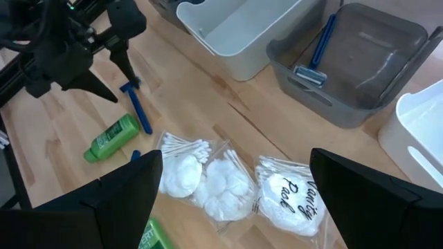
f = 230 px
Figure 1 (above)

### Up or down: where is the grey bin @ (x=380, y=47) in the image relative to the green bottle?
Up

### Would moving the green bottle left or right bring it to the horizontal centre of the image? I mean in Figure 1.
Right

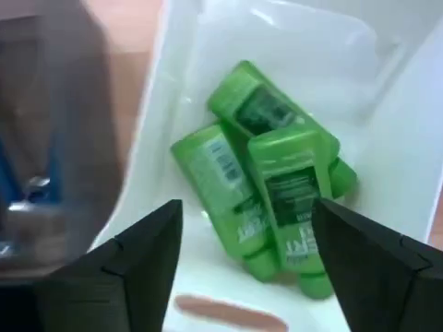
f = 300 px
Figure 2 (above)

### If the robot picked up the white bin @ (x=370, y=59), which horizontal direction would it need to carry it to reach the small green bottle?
Left

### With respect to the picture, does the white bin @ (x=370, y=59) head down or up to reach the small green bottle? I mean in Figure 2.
Down

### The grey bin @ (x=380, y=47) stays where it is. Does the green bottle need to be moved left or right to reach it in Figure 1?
Right

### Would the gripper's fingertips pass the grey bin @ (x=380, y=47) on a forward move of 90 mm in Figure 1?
No

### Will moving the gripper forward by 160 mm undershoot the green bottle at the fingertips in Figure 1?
Yes

